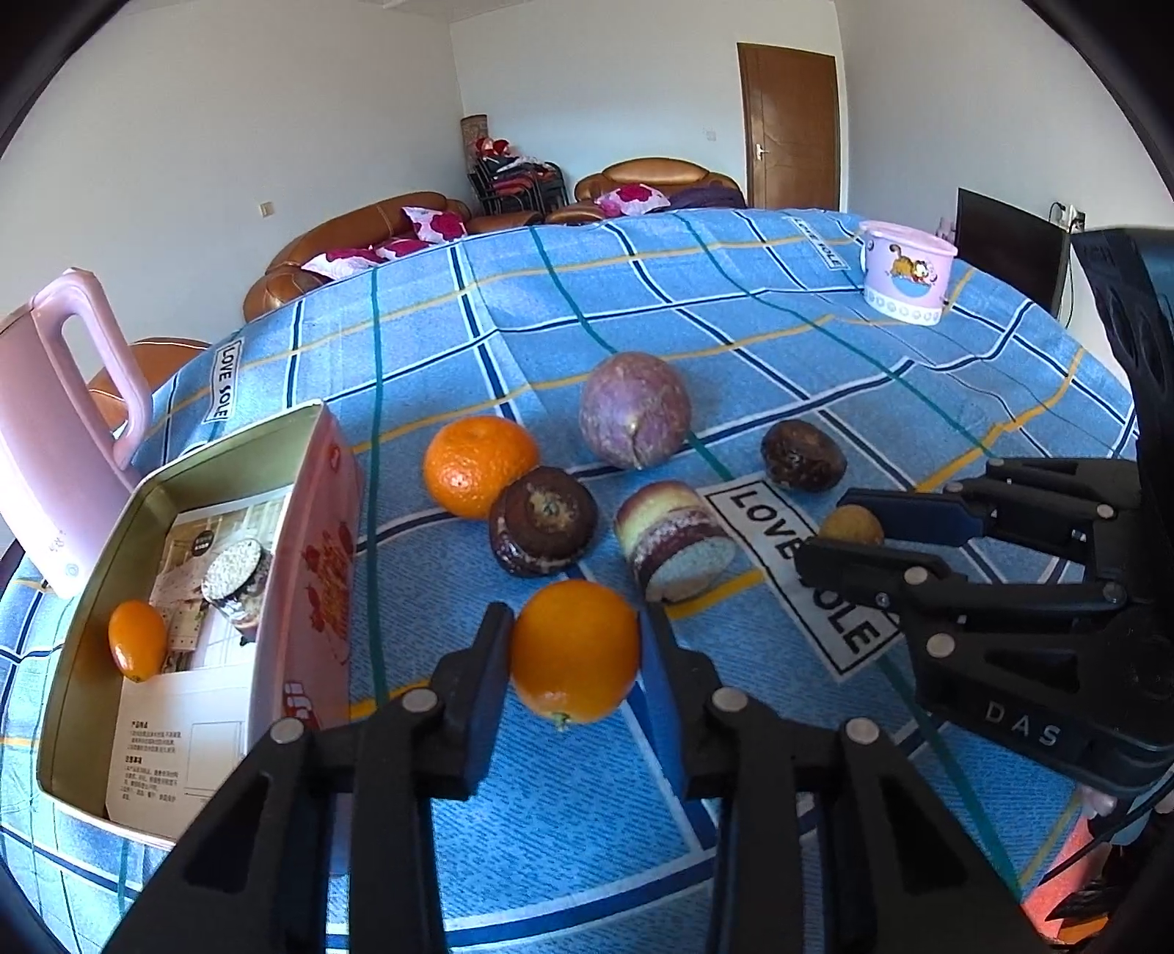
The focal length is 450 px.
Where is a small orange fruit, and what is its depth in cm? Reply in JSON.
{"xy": [475, 459], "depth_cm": 16.5}
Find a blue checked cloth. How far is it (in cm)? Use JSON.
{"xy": [577, 853], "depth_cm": 9.0}
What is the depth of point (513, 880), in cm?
8.5
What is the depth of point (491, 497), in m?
0.17
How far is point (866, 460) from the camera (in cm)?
18.2
